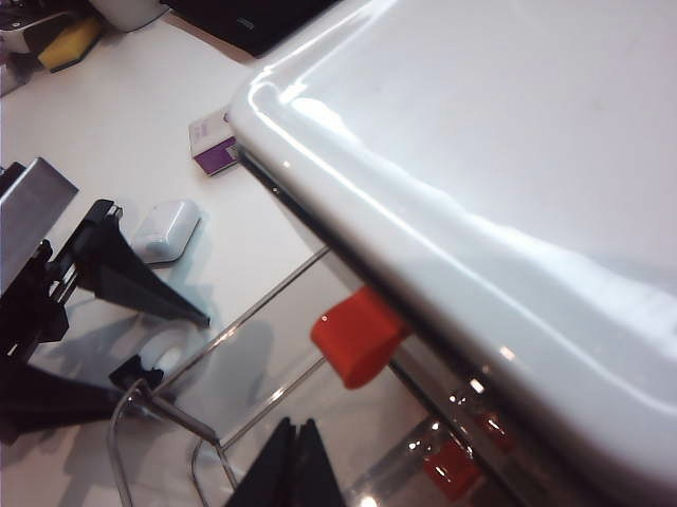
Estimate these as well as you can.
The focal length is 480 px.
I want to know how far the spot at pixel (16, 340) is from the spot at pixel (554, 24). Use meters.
approx 0.272 meters
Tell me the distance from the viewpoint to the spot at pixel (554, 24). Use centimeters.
Estimated at 9.3 centimeters.
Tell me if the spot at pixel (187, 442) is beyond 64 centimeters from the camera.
No
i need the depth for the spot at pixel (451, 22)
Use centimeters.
10.7 centimeters.
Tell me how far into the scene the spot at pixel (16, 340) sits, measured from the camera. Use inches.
The spot at pixel (16, 340) sits about 9.7 inches away.
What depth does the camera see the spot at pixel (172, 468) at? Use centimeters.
The spot at pixel (172, 468) sits about 24.9 centimeters away.
